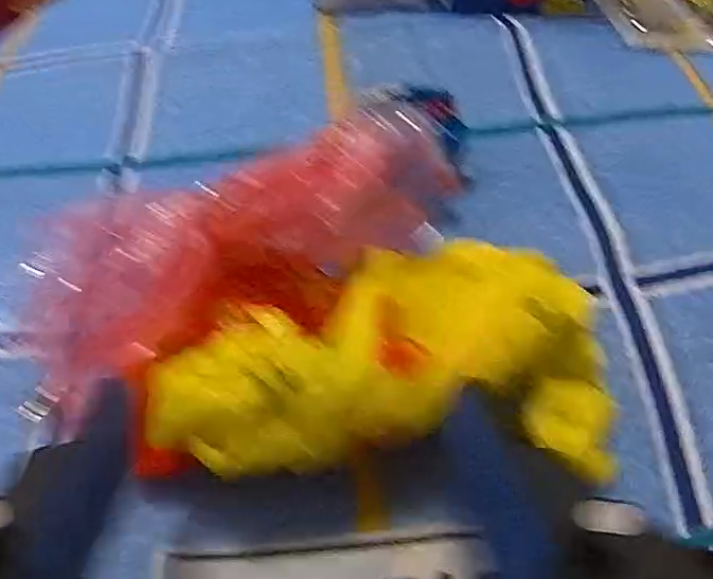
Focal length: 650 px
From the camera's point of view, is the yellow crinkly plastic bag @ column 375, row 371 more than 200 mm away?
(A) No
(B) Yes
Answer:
A
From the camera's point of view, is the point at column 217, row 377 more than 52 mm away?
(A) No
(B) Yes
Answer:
B
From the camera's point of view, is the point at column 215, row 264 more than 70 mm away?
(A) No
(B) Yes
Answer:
B
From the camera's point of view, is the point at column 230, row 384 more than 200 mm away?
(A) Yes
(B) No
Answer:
B
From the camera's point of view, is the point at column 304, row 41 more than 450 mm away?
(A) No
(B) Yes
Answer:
A
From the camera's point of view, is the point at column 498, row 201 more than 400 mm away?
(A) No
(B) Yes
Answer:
A
